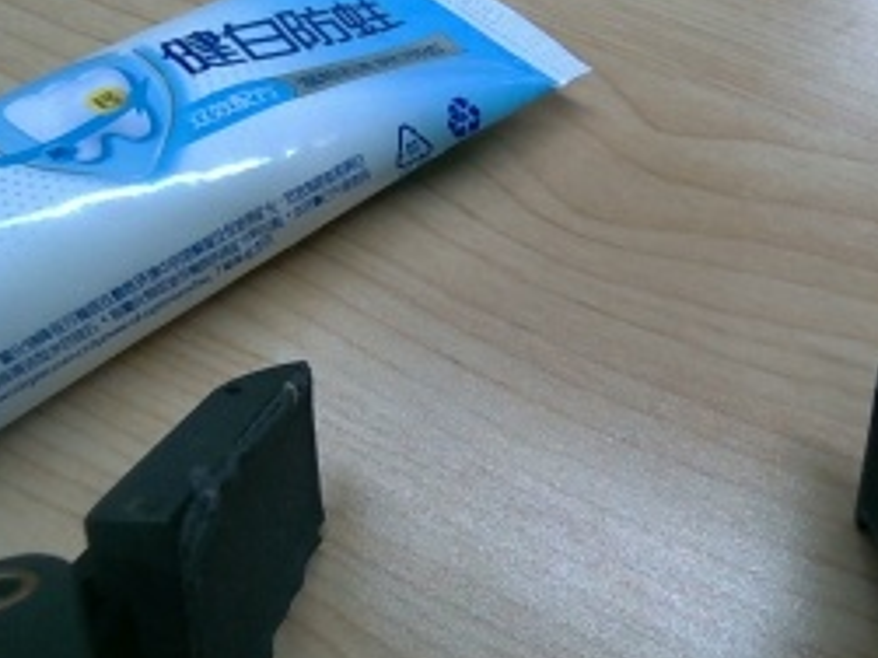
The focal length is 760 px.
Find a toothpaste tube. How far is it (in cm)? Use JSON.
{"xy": [12, 239], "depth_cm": 9.6}
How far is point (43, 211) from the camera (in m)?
0.099
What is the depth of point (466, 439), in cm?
11.2
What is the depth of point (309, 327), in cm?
12.1
